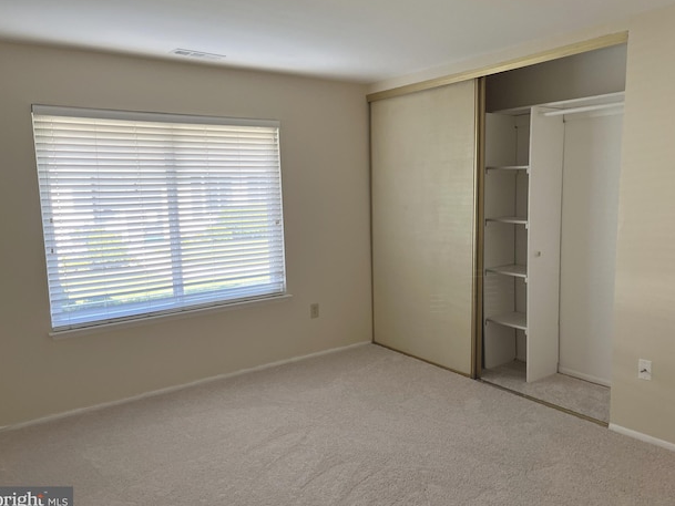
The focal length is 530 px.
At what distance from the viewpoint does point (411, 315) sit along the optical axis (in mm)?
4355

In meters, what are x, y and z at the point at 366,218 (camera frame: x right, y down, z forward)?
(0.25, -0.30, 4.62)

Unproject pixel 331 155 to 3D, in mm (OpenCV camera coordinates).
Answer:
(-45, -802, 4331)

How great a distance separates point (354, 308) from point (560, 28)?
2.69 m

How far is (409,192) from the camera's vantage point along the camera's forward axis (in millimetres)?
4227

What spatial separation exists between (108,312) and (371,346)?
2233 mm

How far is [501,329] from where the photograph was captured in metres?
4.14

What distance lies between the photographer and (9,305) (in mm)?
3134

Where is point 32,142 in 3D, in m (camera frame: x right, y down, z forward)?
(-1.79, -0.65, 3.11)

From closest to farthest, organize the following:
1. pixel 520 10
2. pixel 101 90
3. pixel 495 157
pixel 520 10 < pixel 101 90 < pixel 495 157

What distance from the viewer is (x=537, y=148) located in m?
3.58

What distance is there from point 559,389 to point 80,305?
3.23 m

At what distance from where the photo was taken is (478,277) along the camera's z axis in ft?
12.5

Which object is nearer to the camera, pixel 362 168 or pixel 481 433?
pixel 481 433

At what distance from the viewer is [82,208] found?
3303mm

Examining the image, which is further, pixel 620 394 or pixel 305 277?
pixel 305 277

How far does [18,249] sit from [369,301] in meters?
2.75

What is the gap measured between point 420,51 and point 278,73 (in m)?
1.14

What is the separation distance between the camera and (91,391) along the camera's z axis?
3.44 meters

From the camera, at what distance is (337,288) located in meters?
4.52

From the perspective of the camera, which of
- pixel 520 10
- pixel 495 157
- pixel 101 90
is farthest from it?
pixel 495 157

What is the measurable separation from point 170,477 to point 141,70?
248 cm
